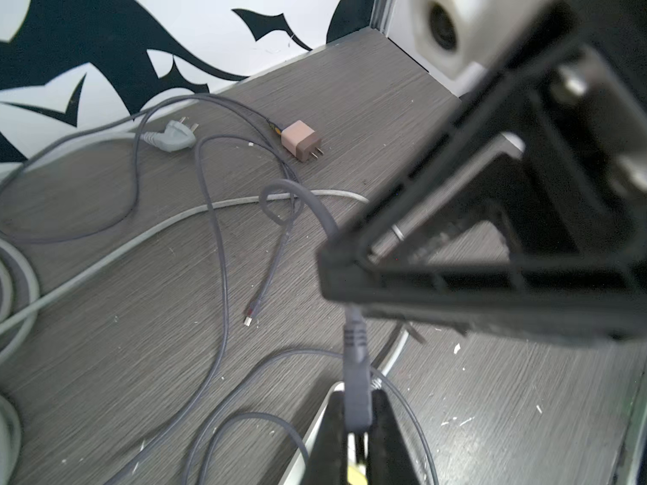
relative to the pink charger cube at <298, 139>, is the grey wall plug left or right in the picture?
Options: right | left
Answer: left
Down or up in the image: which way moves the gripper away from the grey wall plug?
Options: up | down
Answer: down
